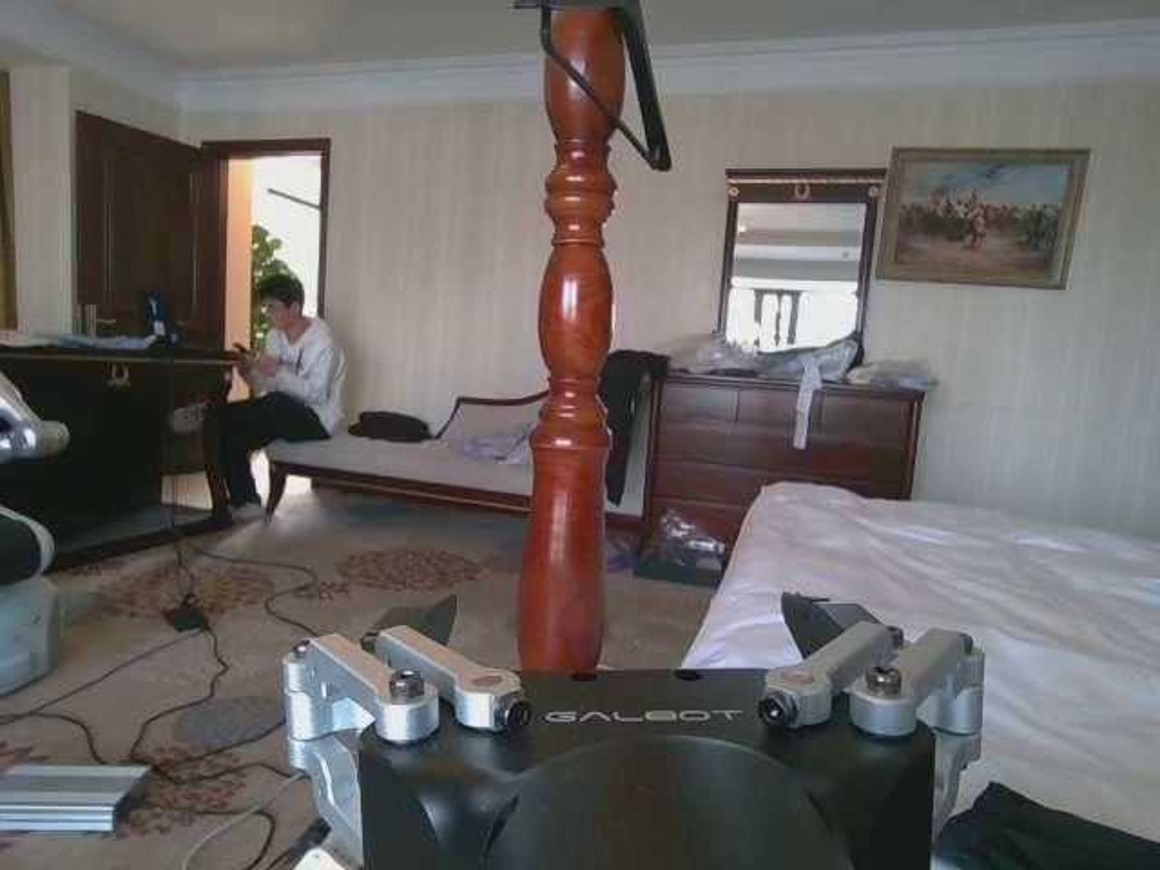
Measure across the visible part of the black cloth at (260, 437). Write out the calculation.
Real span ~ 47.9 cm
Opposite edges: (224, 470), (299, 402)
Span in pixels = sqrt((299 - 224)**2 + (470 - 402)**2) = 101 px
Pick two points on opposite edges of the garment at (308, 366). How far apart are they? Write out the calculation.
Real span ~ 43.3 cm
Opposite edges: (267, 343), (341, 385)
Span in pixels = sqrt((341 - 267)**2 + (385 - 343)**2) = 85 px
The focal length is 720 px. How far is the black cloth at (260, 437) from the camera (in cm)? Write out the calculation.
Distance = focal length * real span / span in pixels = 720 * 47.9 / 101 = 341.5 cm
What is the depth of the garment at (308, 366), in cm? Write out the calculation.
Distance = focal length * real span / span in pixels = 720 * 43.3 / 85 = 366.8 cm
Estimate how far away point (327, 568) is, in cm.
289.0
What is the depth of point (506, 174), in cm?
397.6
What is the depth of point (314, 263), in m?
4.595
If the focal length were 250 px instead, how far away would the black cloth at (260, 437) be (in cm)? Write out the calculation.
Distance = focal length * real span / span in pixels = 250 * 47.9 / 101 = 118.6 cm
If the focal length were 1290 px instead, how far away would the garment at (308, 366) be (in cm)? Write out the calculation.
Distance = focal length * real span / span in pixels = 1290 * 43.3 / 85 = 657.1 cm
